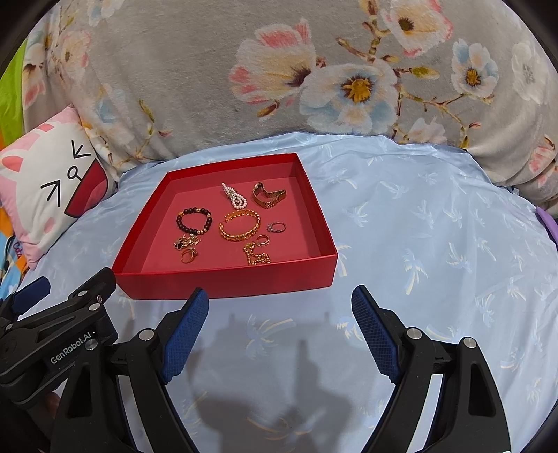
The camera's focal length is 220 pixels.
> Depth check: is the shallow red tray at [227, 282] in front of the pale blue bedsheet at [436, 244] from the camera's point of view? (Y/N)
Y.
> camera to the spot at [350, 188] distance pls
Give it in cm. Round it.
Maybe 34cm.
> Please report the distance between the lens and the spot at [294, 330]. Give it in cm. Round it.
The spot at [294, 330] sits about 18cm away.
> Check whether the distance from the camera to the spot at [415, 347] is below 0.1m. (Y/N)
Y.
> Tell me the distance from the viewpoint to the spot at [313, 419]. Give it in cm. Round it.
About 12cm.
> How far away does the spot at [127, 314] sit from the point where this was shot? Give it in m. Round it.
About 0.19m.
